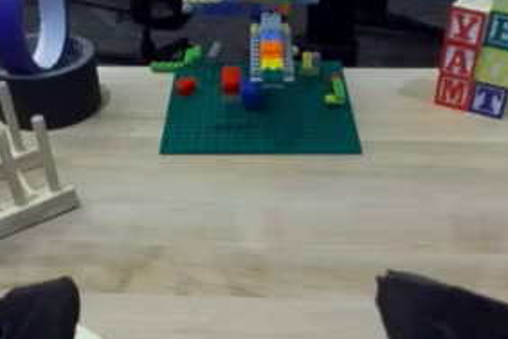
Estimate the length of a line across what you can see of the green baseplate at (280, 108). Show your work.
Actual size ~ 15.8 cm
Edges: (168, 108), (350, 108)
Apparent size = 350 - 168 = 182 px
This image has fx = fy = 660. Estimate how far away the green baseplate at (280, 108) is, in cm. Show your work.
Depth = focal length * actual size / apparent size = 660 * 15.8 / 182 = 57.3 cm
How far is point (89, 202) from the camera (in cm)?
47.8
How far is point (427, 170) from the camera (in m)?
0.503
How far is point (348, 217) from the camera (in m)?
0.460
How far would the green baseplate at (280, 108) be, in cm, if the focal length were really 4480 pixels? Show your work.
Depth = focal length * actual size / apparent size = 4480 * 15.8 / 182 = 388.9 cm
